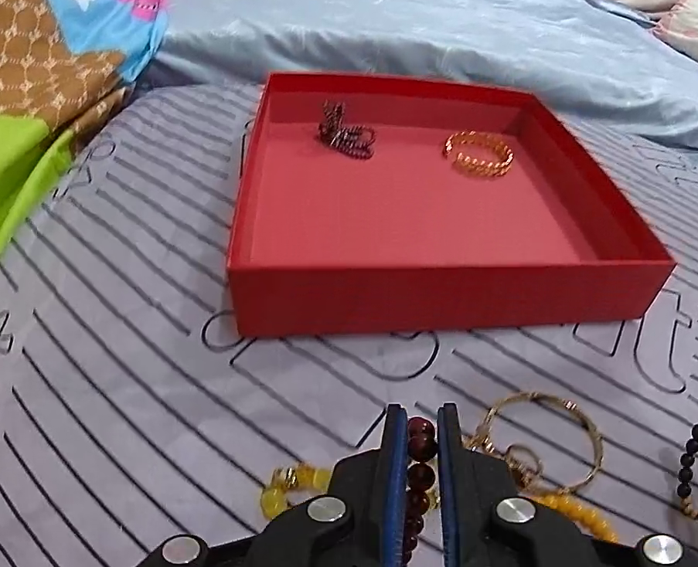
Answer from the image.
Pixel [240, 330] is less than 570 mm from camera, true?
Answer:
Yes.
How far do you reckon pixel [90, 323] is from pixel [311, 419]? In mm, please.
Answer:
Around 136 mm, point to point.
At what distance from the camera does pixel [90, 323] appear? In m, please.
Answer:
I'd say 0.236 m.
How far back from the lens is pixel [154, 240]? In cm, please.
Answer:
Roughly 28.5 cm.
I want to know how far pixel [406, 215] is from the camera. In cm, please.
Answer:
Around 31.8 cm.
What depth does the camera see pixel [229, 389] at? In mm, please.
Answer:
I'd say 216 mm.
